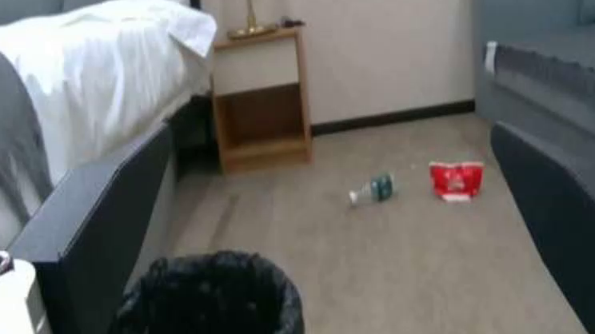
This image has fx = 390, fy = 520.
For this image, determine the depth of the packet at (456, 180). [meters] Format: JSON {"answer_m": 1.237}
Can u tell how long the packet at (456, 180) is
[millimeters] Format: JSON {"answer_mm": 152}
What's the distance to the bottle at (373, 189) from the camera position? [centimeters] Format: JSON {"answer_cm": 130.9}
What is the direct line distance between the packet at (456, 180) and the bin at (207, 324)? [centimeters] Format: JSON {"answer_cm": 92.2}
